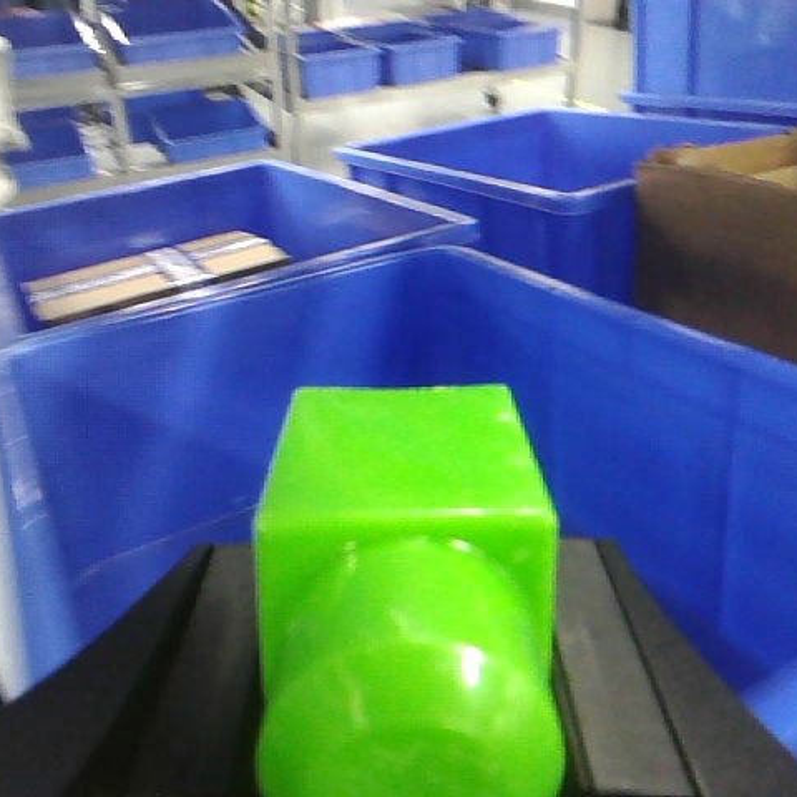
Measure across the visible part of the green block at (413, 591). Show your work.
Real span ≈ 3.1 cm
Opposite edges: (258, 593), (555, 590)
Span in pixels = √((555 - 258)² + (593 - 590)²) = 297 px
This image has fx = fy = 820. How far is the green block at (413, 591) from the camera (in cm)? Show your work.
Depth = focal length × real span / span in pixels = 820 × 3.1 / 297 = 8.6 cm
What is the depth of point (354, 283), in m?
0.575
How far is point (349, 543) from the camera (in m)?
0.083
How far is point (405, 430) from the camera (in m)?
0.105
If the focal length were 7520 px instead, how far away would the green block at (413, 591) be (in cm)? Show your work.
Depth = focal length × real span / span in pixels = 7520 × 3.1 / 297 = 78.5 cm
